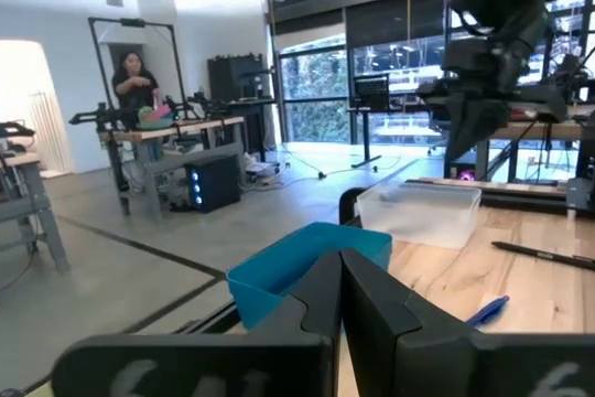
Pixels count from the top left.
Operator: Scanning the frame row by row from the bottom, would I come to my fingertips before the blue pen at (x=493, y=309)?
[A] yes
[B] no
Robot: B
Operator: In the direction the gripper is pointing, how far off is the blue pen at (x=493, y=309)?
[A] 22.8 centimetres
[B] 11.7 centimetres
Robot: A
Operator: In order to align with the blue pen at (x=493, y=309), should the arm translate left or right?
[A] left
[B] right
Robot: B
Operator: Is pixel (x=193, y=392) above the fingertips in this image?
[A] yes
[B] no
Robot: B
